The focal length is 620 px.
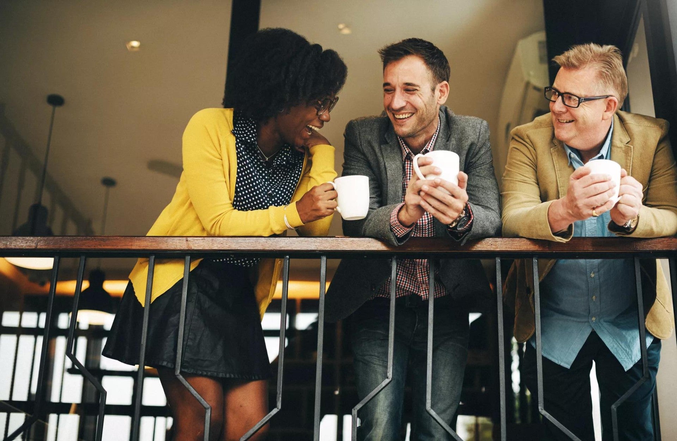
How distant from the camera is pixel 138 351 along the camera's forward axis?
68.1 inches

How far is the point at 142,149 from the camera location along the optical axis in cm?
495

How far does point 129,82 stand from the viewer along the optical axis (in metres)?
4.46

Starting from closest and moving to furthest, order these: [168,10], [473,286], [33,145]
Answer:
[473,286], [168,10], [33,145]

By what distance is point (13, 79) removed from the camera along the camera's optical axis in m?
4.60

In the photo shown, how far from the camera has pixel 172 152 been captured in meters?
4.98

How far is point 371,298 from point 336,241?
1.22 ft

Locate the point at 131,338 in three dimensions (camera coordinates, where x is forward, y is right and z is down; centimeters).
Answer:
(175, -58, 33)

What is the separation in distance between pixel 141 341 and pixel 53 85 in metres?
3.58

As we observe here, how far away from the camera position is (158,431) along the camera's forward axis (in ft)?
16.9

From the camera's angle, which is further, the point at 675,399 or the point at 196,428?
the point at 675,399

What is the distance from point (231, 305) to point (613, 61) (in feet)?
4.43

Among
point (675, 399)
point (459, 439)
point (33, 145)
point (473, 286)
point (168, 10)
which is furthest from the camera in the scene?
point (33, 145)

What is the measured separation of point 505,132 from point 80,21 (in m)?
2.98

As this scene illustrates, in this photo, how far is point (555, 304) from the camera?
1883 mm

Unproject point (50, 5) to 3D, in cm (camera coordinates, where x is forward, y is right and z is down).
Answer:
(416, -193, -144)

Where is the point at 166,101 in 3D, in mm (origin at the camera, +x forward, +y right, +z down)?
(4570, -1265, -874)

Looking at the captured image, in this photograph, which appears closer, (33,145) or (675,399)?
(675,399)

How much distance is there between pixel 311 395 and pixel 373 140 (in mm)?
3744

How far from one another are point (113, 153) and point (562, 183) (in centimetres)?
405

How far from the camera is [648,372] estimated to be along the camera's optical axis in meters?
1.54

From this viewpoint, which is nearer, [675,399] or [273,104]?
[273,104]

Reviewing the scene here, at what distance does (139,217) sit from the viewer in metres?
5.50
